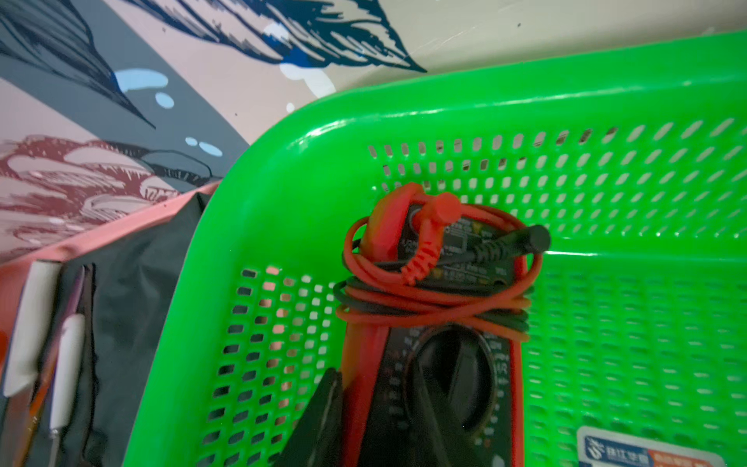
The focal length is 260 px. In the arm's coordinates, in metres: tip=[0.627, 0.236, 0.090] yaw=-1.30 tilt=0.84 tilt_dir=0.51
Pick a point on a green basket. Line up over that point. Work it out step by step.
Green basket: at (282, 161)
Where the gripper would land: (376, 380)
Offset right in the picture: about -0.035 m
Offset up in the picture: about 0.077 m
Picture right, in the arm's axes = (cos(yaw), sin(yaw)) = (cos(-1.30), sin(-1.30)) = (0.267, -0.964)
Picture up, in the arm's axes = (-sin(yaw), cos(yaw)) = (0.964, 0.267)
Move = offset right * picture right + offset up * picture up = -0.035 * (0.267, -0.964) + 0.077 * (0.964, 0.267) = (0.065, 0.054) m
Target = tip + move = (0.627, 0.236) + (0.065, 0.054) = (0.692, 0.290) m
Distance to move = sqrt(0.065^2 + 0.054^2) = 0.085 m
Lined up to begin with (within 0.02 m)? 0.085 >= 0.02, so no
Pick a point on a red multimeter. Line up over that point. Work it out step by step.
Red multimeter: at (360, 364)
Where the gripper would land: (376, 380)
Offset right in the picture: about 0.001 m
Offset up in the picture: about 0.006 m
Picture right, in the arm's axes = (cos(yaw), sin(yaw)) = (cos(-1.30), sin(-1.30)) = (0.267, -0.964)
Picture up, in the arm's axes = (-sin(yaw), cos(yaw)) = (0.964, 0.267)
Move = offset right * picture right + offset up * picture up = 0.001 * (0.267, -0.964) + 0.006 * (0.964, 0.267) = (0.006, 0.001) m
Target = tip + move = (0.627, 0.236) + (0.006, 0.001) = (0.633, 0.237) m
Distance to move = sqrt(0.006^2 + 0.001^2) = 0.006 m
Lined up to begin with (within 0.02 m)? 0.006 < 0.02, so yes
